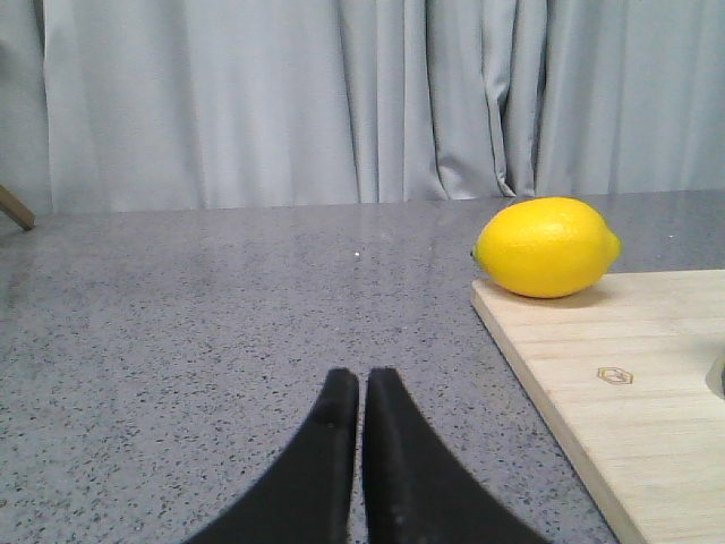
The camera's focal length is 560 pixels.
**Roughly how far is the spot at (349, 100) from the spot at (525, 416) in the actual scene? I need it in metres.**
0.500 m.

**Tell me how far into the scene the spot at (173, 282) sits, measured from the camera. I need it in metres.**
0.468 m.

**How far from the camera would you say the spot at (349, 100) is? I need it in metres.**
0.695 m.

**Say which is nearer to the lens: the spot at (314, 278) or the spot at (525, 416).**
The spot at (525, 416).

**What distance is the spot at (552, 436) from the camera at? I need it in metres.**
0.269 m.

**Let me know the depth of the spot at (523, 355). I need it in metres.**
0.307 m.

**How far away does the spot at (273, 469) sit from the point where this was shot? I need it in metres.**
0.077 m.

